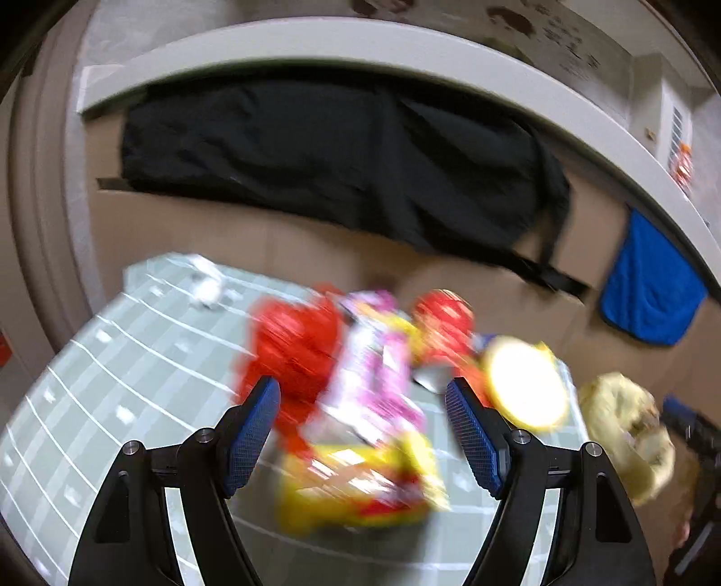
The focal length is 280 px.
Prompt: Seen from the camera, which is farther off, point (561,297) or point (214,332)? Reply in plain English.
Response: Point (561,297) is further away.

Prompt: Seen from the camera, which is farther off, point (228,244) or point (327,525)? Reply in plain English.
Response: Point (228,244) is further away.

Prompt: Seen from the camera, which is farther off, point (475,313) or point (552,258)? Reply in plain English.
Response: Point (475,313) is further away.

Prompt: How far off is point (210,497) from whoever took this picture in m? Reply in plain English.
Response: The camera is 0.047 meters from point (210,497).

Prompt: Distance of point (210,497) relative to point (327,525) in m? Reply in plain English.
Response: ~0.135 meters

